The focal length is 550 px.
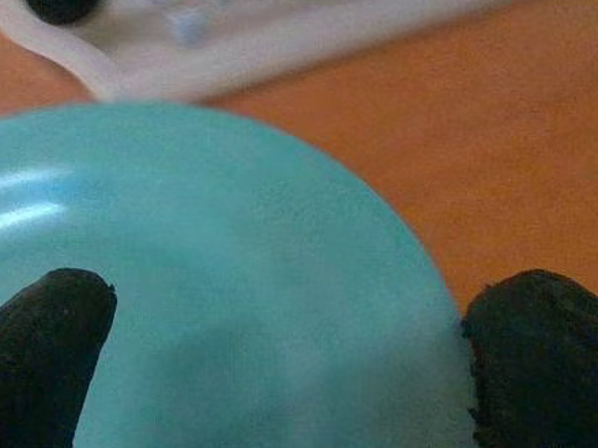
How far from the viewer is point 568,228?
0.647 feet

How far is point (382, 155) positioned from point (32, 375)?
18.7 cm

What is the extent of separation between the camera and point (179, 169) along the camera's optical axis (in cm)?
18.1

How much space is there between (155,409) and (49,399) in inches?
2.78

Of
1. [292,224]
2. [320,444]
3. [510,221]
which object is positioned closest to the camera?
[320,444]

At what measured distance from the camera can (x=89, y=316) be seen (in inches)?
3.46

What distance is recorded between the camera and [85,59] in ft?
0.92

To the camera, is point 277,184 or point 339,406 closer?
point 339,406

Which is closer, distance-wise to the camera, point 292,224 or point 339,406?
point 339,406

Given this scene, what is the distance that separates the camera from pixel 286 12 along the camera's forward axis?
12.53 inches

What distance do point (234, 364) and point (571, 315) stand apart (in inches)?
3.44

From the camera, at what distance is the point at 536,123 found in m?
0.24

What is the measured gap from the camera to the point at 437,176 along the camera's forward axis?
223 mm

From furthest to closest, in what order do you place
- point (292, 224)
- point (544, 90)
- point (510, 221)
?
point (544, 90)
point (510, 221)
point (292, 224)

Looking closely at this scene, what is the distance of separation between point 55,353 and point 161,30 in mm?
259

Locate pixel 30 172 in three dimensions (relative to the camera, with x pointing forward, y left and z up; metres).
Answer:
(0.182, 0.093, 0.018)

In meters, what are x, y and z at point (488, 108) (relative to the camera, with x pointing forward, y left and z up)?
(0.255, -0.084, 0.052)

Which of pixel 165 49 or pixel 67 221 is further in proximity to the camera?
pixel 165 49

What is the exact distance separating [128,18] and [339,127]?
14.9cm

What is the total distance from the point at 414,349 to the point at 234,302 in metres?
0.06

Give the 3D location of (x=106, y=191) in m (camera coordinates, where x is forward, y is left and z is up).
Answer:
(0.182, 0.066, 0.011)

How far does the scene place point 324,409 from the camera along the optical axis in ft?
0.42

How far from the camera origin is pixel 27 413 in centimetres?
6.6
